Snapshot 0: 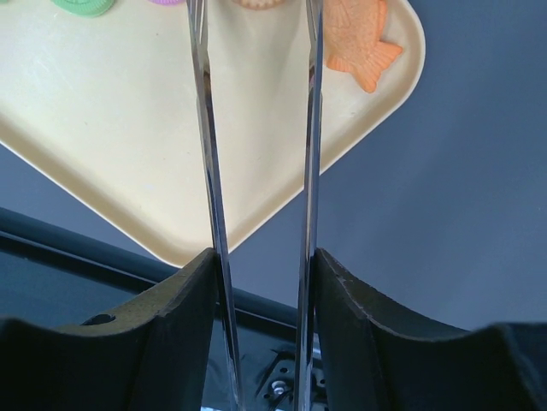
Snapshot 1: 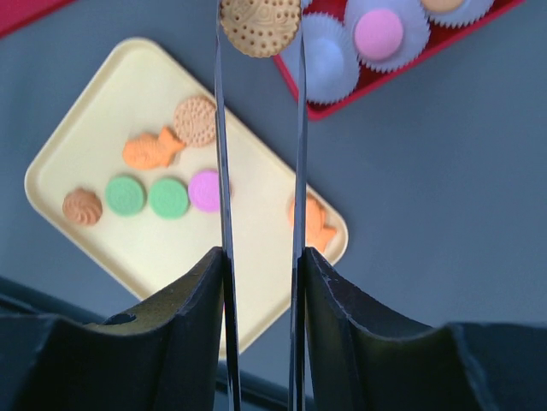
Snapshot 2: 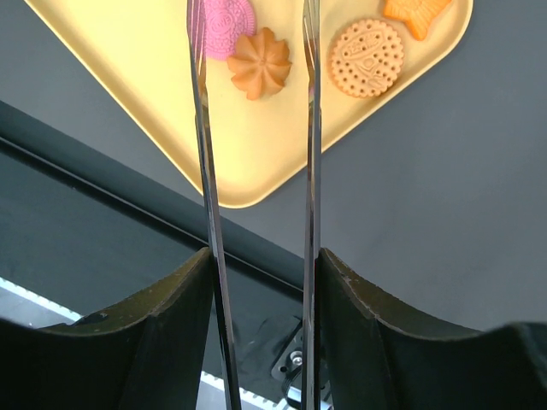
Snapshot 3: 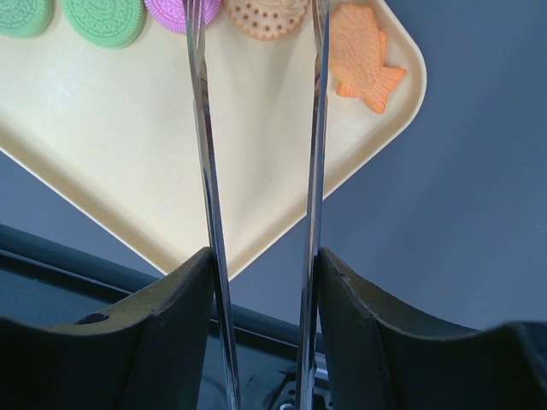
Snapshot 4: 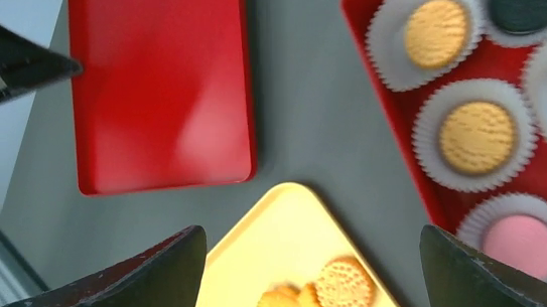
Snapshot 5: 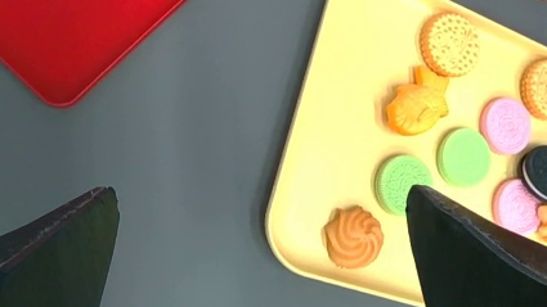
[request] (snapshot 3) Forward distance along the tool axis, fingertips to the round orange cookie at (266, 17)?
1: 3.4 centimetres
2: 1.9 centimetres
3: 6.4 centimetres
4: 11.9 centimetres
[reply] 4
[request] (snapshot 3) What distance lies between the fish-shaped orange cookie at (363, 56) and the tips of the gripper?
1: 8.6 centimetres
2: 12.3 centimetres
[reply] 2
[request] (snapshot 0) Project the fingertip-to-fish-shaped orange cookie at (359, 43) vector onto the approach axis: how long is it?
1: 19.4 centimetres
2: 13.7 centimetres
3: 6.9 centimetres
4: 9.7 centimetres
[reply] 4
